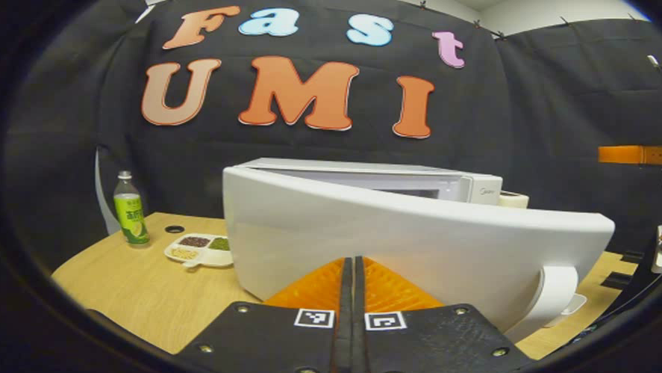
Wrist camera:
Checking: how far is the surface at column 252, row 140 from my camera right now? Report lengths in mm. 760mm.
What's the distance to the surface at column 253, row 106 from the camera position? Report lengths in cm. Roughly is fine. 72cm.
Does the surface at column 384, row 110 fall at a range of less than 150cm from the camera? Yes.
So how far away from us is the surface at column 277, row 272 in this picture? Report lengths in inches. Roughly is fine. 10in.
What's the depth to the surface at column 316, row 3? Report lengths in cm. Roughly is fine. 66cm.
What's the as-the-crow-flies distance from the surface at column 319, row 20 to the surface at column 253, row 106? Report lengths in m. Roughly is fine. 0.44m.
